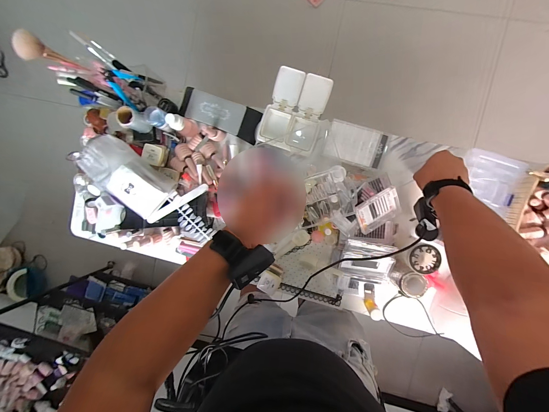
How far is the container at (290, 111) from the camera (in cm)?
60.3
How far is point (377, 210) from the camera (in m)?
0.544
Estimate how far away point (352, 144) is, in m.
0.559
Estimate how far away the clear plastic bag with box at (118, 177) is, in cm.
57.5
